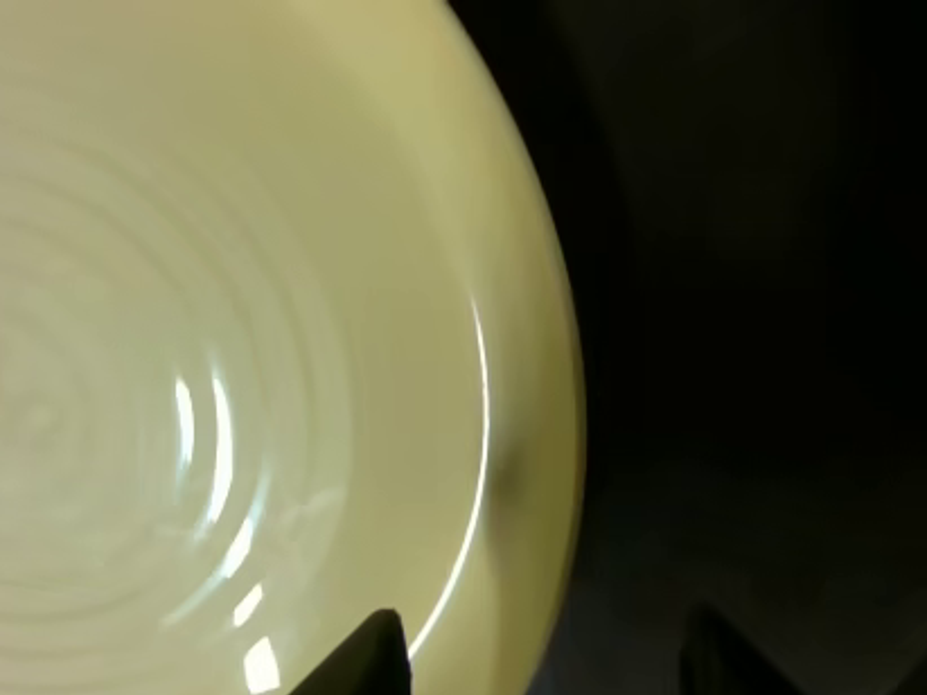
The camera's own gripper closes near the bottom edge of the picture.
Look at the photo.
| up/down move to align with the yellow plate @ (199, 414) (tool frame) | up: 0.02 m |
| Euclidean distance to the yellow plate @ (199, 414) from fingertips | 0.07 m |
